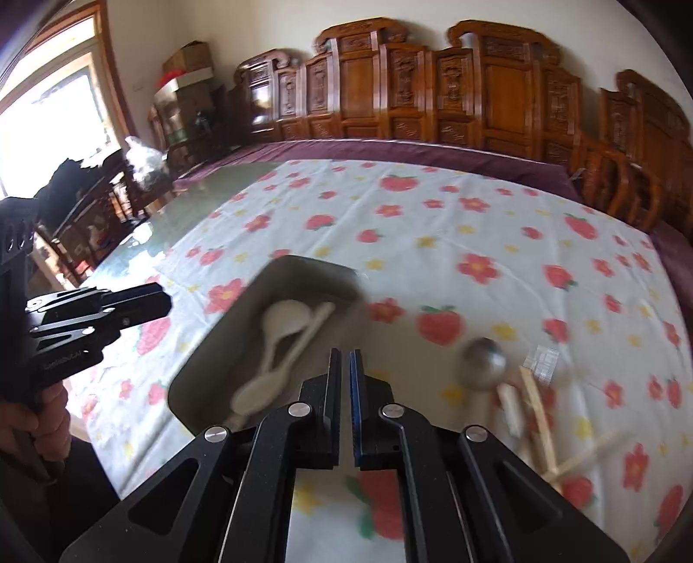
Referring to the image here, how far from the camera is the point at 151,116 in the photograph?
1.24m

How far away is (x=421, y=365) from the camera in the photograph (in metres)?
0.24

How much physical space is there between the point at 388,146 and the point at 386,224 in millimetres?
831

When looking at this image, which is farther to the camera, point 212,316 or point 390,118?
point 390,118

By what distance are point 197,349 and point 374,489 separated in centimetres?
20.4

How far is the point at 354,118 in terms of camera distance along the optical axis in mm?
1159

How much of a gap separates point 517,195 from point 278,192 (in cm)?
51.8

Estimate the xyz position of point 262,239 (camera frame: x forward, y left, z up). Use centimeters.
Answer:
(43.8, 14.2, 9.0)

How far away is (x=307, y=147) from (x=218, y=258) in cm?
101.0

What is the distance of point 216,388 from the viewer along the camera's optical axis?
0.825 ft

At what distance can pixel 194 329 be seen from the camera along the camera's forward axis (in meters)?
0.32

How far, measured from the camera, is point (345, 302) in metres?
0.30

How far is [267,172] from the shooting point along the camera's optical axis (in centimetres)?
69.7

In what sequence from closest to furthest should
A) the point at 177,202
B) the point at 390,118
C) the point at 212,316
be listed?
1. the point at 212,316
2. the point at 177,202
3. the point at 390,118

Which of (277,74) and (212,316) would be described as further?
(277,74)

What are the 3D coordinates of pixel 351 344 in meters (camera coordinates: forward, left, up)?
(0.257, -0.007, -0.051)

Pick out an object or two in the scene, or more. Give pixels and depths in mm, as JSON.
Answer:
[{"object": "tray", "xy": [204, 368], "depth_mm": 238}, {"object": "metal spoon", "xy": [483, 362], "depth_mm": 229}]

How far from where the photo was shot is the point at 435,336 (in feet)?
0.86
